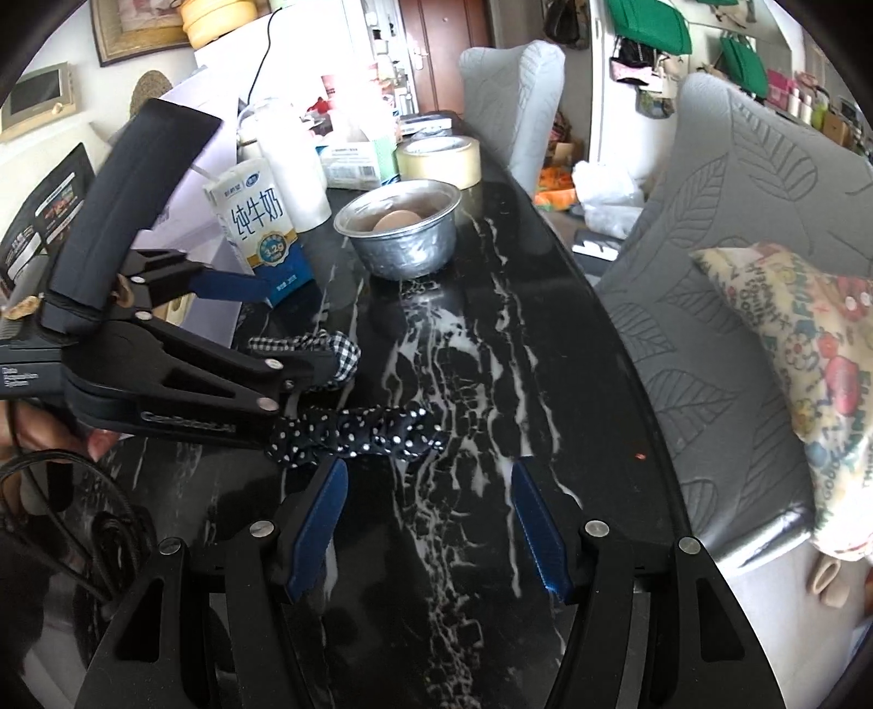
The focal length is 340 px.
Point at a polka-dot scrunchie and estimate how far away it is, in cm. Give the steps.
Location: (376, 431)
Edges: (354, 408), (357, 457)
Span in the image = √((357 − 354)² + (457 − 408)²) = 49 px
True span ≈ 2.4 cm
Depth = focal length × true span / span in the image = 340 × 2.4 / 49 = 16.7 cm
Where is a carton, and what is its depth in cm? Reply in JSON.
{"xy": [262, 235], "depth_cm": 22.0}
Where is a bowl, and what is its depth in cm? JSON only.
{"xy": [404, 235], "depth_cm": 20.6}
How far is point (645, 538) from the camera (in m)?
0.125
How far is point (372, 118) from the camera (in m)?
0.316
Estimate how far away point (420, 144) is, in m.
0.362
